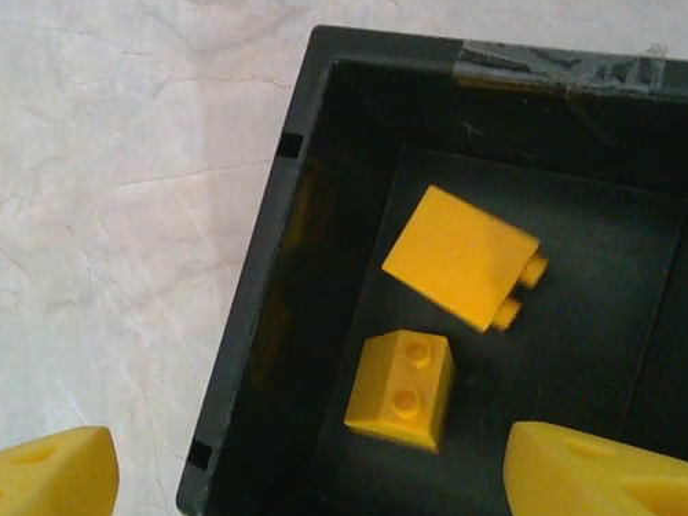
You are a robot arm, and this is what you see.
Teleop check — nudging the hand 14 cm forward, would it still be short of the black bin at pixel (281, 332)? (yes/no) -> no
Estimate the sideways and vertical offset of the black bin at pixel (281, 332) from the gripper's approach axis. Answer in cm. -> left by 0.8 cm, down by 2.1 cm
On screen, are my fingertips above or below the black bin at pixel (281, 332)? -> below
